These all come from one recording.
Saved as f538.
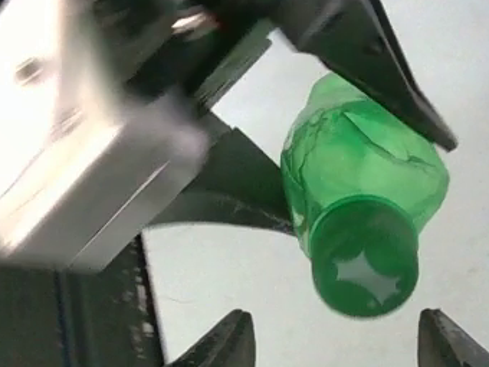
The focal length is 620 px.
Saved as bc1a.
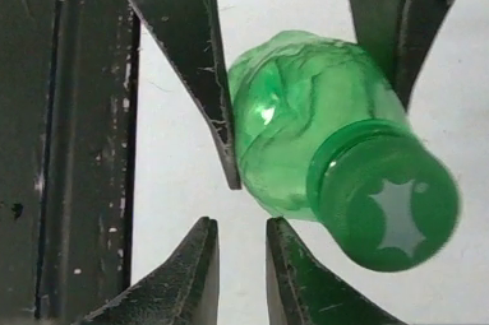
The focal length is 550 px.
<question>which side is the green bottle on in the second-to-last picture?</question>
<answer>right</answer>
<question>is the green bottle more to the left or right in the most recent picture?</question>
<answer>right</answer>
